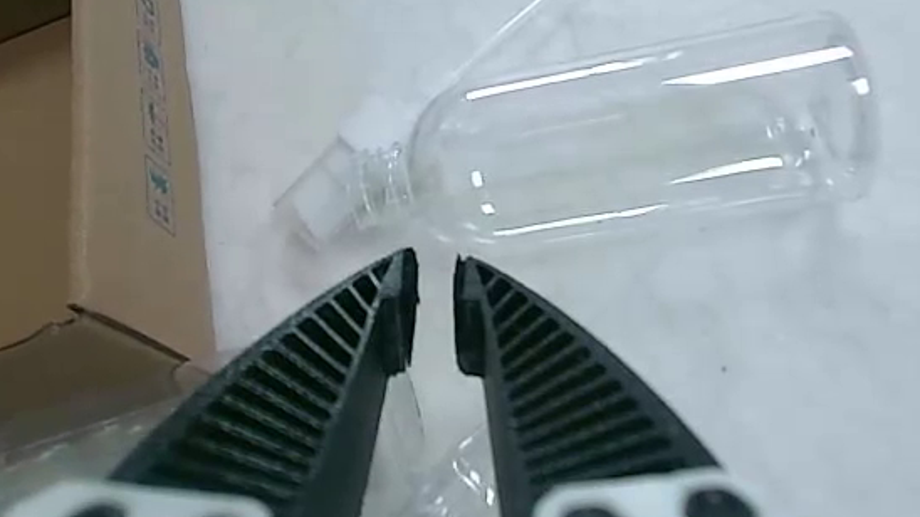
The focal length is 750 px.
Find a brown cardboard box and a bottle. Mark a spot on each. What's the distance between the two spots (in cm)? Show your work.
Brown cardboard box: pixel (22, 140), depth ≈ 24.6 cm
Bottle: pixel (754, 116), depth ≈ 19.8 cm
Offset across the image ≈ 21.8 cm
Depth offset = 24.6 - 19.8 = 4.8 cm
Total distance = sqrt(offset across the image^2 + depth offset^2) = sqrt(21.8^2 + 4.8^2) = 22.3 cm
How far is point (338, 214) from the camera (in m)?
0.205
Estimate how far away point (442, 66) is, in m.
0.225
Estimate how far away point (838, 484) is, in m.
0.156
